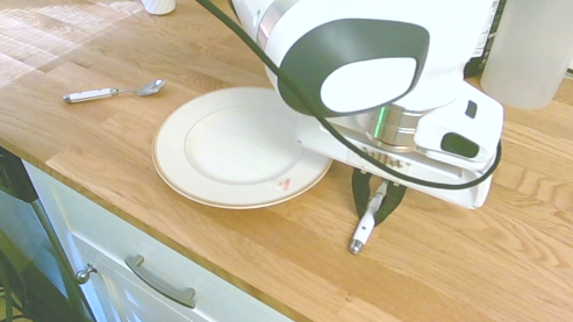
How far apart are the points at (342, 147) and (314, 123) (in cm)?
3.7
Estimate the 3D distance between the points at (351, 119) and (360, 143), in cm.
3.1
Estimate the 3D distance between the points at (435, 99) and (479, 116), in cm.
5.4
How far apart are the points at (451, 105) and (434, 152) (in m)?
0.049
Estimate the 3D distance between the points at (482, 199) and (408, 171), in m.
0.070
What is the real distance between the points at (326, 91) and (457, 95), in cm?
13.9
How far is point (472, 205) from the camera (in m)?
0.435
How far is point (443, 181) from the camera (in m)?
0.435
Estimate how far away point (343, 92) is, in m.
0.307
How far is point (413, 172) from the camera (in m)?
0.446
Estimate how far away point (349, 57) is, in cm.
28.6
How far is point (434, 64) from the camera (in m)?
0.336
